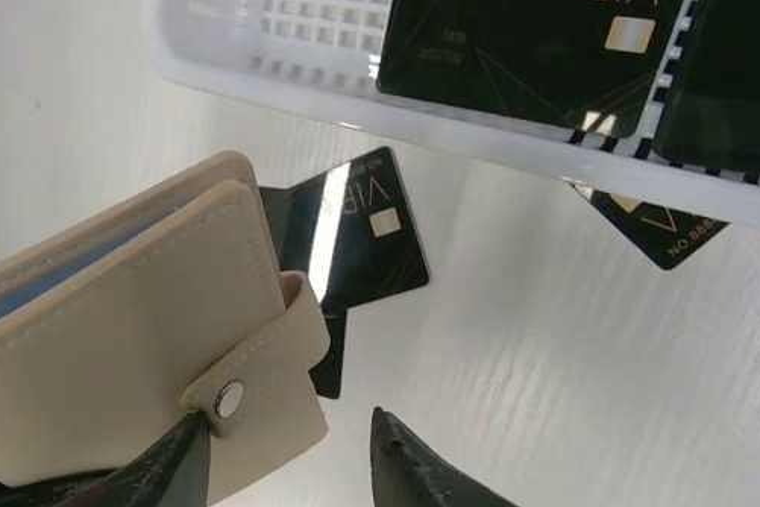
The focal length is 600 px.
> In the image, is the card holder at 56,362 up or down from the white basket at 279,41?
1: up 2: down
2
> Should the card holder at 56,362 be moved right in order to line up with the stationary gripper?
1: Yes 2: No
1
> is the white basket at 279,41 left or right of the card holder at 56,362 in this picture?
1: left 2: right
2
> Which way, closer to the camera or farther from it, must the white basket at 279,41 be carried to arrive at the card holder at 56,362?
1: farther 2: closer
2
